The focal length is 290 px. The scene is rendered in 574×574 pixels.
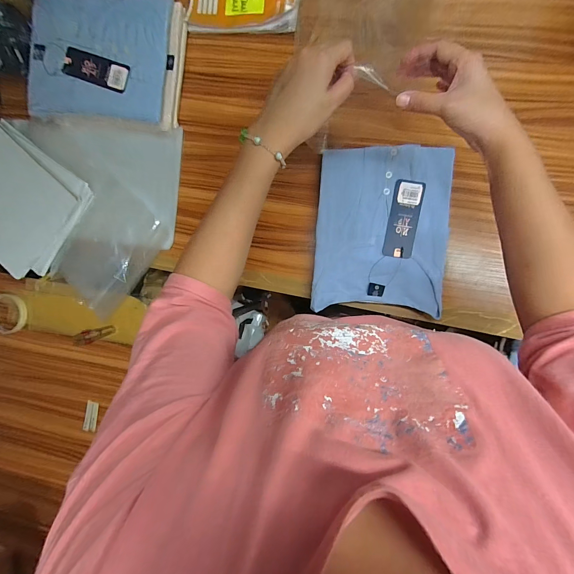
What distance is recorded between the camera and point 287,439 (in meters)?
0.18

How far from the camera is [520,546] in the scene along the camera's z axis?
132 mm

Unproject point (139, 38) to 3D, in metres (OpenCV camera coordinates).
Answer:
(-0.247, -0.416, 0.504)

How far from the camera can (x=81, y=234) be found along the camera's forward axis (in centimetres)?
58.1

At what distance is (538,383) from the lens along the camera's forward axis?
0.861 feet

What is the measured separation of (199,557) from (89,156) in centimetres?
70.0

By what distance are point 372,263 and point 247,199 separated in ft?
0.85

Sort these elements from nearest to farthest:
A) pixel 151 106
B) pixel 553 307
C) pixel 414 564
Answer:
pixel 414 564, pixel 553 307, pixel 151 106

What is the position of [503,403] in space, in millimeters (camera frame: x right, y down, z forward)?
(151, 81, 202)

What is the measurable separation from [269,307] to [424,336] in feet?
4.01

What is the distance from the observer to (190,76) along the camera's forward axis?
1.847 feet

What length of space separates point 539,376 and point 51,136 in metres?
0.87

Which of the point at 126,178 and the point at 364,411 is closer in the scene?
the point at 364,411

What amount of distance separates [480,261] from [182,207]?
54.1 cm

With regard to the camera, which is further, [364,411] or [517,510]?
[364,411]

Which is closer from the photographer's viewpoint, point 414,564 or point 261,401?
point 414,564

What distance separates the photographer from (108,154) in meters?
0.59

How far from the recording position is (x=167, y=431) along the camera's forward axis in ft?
0.64

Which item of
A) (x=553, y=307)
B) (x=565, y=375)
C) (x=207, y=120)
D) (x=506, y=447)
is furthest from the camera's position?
(x=207, y=120)

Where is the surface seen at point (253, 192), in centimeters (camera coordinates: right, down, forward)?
(-3.5, -10.0, 31.4)

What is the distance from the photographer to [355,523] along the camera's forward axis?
147 millimetres

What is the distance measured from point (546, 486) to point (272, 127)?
13.30 inches

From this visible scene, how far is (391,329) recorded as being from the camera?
11.14 inches
